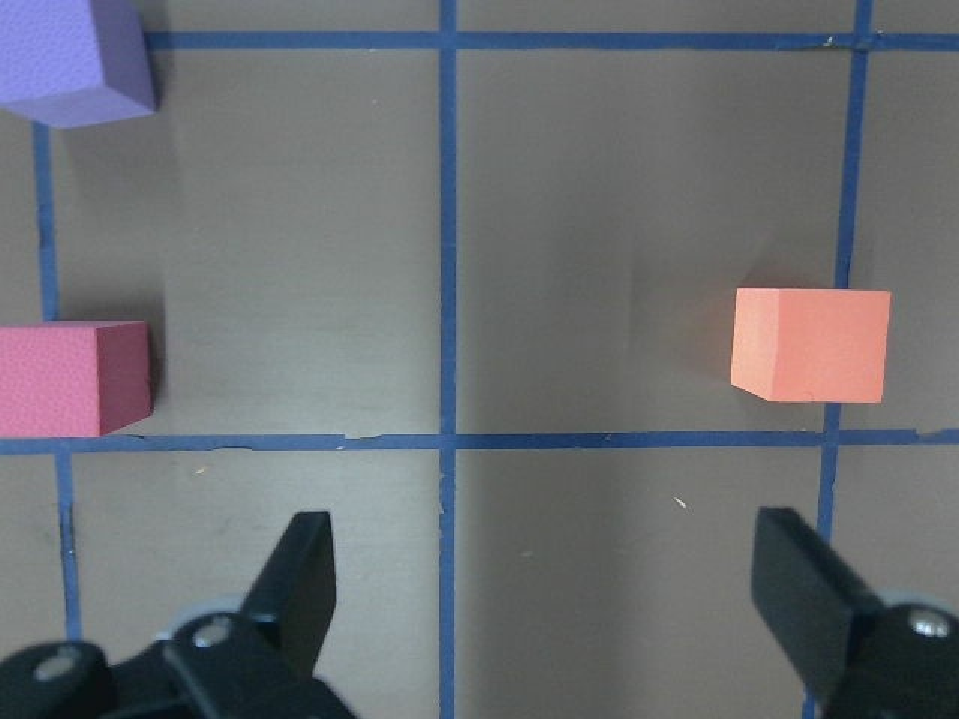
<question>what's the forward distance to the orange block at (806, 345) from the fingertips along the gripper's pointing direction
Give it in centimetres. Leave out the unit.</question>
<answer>22.2</answer>
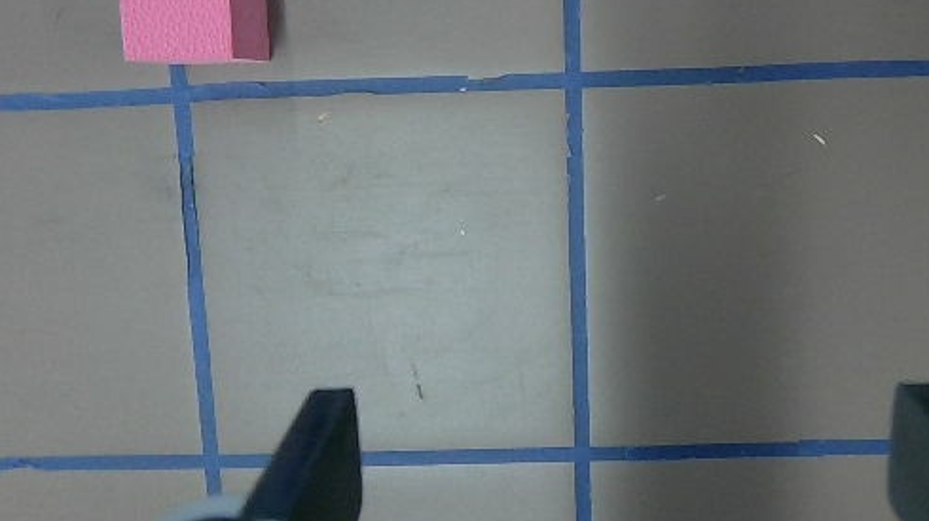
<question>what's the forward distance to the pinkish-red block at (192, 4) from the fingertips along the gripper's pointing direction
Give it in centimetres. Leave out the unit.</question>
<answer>32.8</answer>
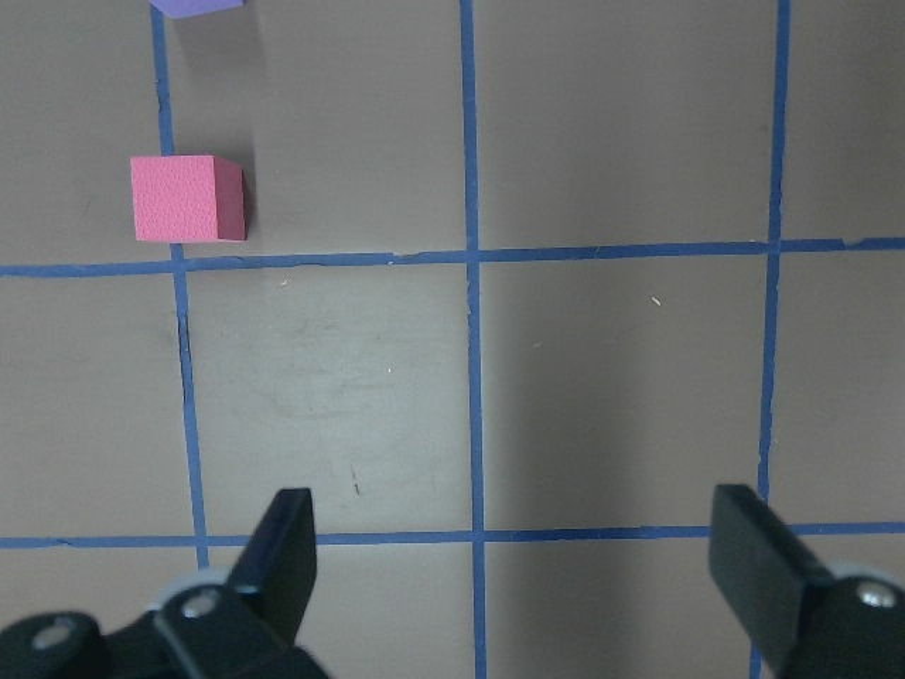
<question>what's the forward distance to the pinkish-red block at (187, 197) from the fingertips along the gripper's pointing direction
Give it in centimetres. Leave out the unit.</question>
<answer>32.6</answer>
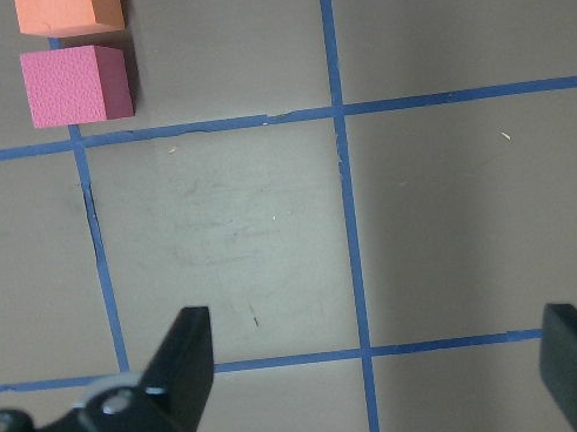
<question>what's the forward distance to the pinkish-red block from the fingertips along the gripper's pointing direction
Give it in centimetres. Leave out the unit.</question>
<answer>28.4</answer>
